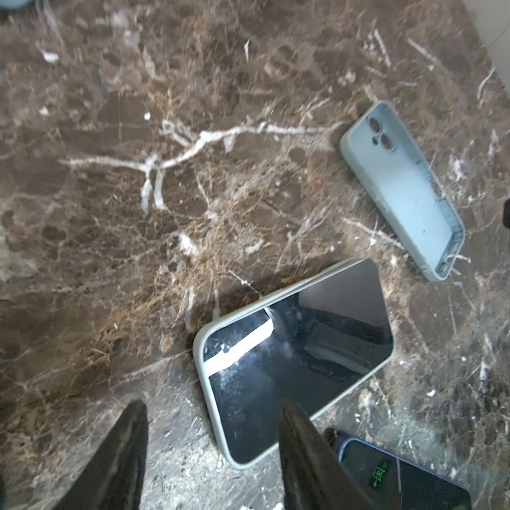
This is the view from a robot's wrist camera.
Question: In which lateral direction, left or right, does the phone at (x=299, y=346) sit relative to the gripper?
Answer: right

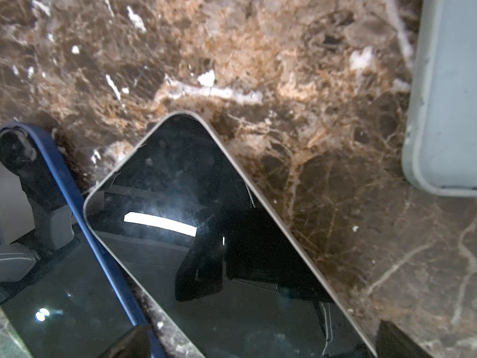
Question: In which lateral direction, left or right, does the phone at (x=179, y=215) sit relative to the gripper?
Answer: left

